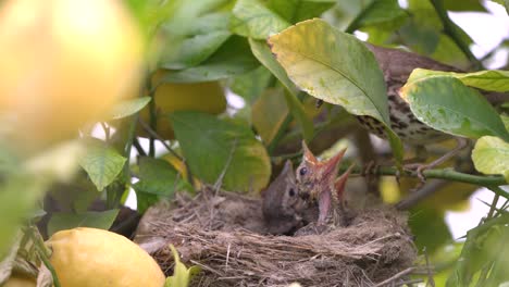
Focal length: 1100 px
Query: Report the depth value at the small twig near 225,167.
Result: Roughly 68.8 cm.
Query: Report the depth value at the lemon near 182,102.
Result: Roughly 68.2 cm.
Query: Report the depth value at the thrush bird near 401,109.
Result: Roughly 70.1 cm.
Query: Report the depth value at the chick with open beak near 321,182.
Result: Roughly 72.9 cm.
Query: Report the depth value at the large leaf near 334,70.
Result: Roughly 55.9 cm.
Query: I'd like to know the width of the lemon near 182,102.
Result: Roughly 5.4 cm.
